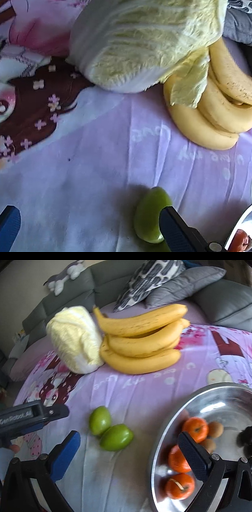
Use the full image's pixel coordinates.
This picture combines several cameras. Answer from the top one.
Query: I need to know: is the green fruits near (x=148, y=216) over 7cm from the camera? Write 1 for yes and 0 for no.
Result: 1
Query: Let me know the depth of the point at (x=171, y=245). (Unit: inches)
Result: 3.6in, roughly.
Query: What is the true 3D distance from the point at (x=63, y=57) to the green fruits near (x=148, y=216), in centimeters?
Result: Around 20.8cm, point to point.
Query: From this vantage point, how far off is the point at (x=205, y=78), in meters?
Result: Around 0.147m.
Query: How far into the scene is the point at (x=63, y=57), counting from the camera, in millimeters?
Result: Roughly 223mm.
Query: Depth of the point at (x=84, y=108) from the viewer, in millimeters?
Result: 199mm or so.
